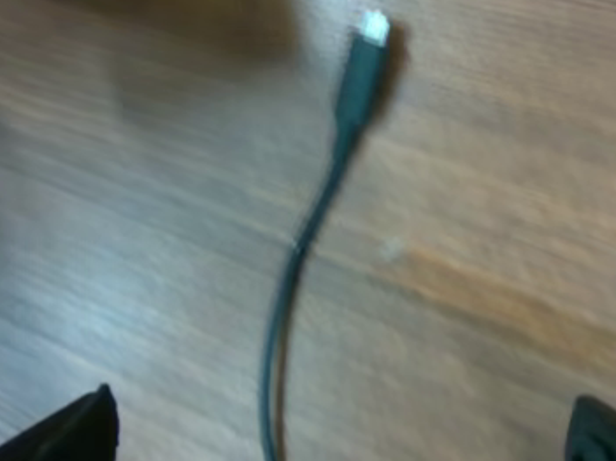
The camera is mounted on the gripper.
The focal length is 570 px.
In this image, the depth of point column 401, row 102 is roughly 0.161 m.
In this image, the depth of point column 439, row 190 is roughly 0.162 m.
From where the picture was taken, point column 58, row 60 is about 0.207 m away.
Of point column 220, row 428 and point column 462, row 358, the more remote from the camera is point column 220, row 428.
The estimated depth of point column 379, row 337 from the camera is 0.180 m.
Measured from the camera, point column 478, row 239 is 0.161 m away.
distance from point column 220, row 428 to point column 58, row 60 is roughly 0.146 m
Between point column 379, row 337 and point column 439, row 190, the distance is 0.051 m.
